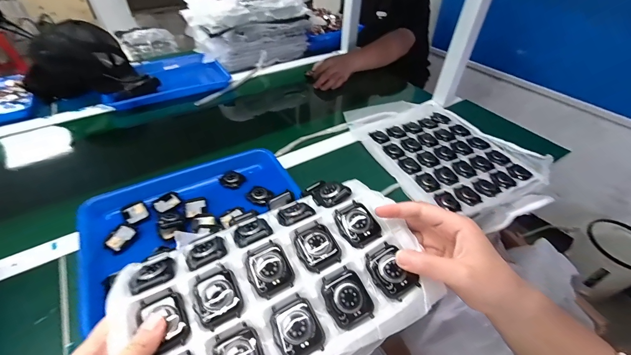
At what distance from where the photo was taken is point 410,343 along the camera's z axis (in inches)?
28.53

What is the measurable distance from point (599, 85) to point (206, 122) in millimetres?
1682

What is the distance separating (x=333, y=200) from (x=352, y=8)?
80.7 centimetres

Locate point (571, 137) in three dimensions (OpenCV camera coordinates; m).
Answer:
(0.712, -0.112, 0.820)

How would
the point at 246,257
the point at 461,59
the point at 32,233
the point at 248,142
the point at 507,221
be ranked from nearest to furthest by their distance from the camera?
1. the point at 246,257
2. the point at 507,221
3. the point at 461,59
4. the point at 32,233
5. the point at 248,142

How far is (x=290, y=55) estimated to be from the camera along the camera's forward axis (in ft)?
3.234

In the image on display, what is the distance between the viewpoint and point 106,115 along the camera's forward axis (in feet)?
2.573

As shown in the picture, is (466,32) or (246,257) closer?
(246,257)

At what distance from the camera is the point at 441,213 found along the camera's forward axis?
273mm

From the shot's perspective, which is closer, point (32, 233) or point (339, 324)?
point (339, 324)

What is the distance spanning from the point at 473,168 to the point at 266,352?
0.503 meters

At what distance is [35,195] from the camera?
1.281 m

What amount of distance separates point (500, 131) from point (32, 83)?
1.100m

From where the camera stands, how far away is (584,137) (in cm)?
80.2

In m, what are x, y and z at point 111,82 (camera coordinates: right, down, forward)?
(-0.530, -0.247, 0.765)

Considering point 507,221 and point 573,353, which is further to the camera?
point 507,221

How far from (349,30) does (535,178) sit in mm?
686

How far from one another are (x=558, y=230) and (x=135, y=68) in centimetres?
148.4

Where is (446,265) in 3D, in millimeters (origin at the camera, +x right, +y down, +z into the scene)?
(109, 73, 246)

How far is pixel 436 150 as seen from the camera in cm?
60.4

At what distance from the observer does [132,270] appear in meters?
0.282

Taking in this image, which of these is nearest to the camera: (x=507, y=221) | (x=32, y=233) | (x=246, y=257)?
(x=246, y=257)

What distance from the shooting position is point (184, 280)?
0.258 metres
